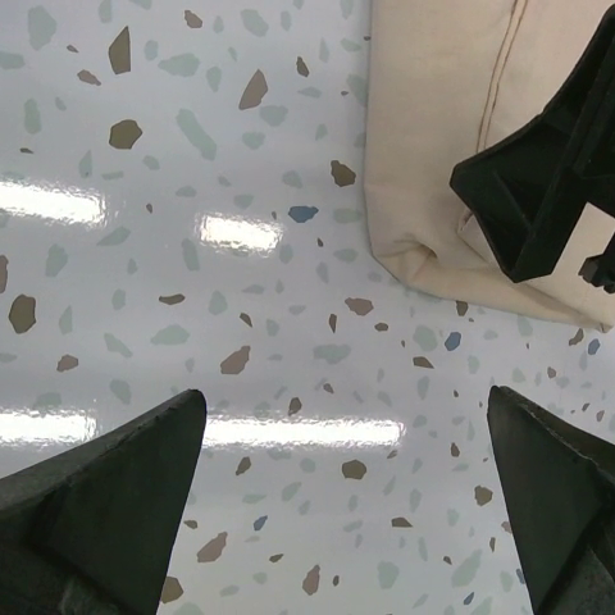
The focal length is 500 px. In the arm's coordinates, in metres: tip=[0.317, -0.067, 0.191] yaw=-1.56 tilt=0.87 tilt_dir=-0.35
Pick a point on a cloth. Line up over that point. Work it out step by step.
Cloth: pixel (461, 71)
Going straight down, the gripper lands at: (247, 337)
Error right in the image ~ 0.124 m
Error up in the image ~ 0.167 m
Image right, in the arm's axes = (cos(yaw), sin(yaw)) = (cos(-1.56), sin(-1.56)) = (0.011, -1.000)
Image up, in the arm's axes = (-sin(yaw), cos(yaw)) = (1.000, 0.011)
Move = error right * image right + error up * image up = 0.124 * (0.011, -1.000) + 0.167 * (1.000, 0.011) = (0.168, -0.122) m
Goal = tip + move = (0.317, -0.067) + (0.168, -0.122) = (0.485, -0.189) m
Length of the move = sqrt(0.168**2 + (-0.122)**2) = 0.208 m
Lined up before moving (within 0.02 m)? 0.208 >= 0.02, so no
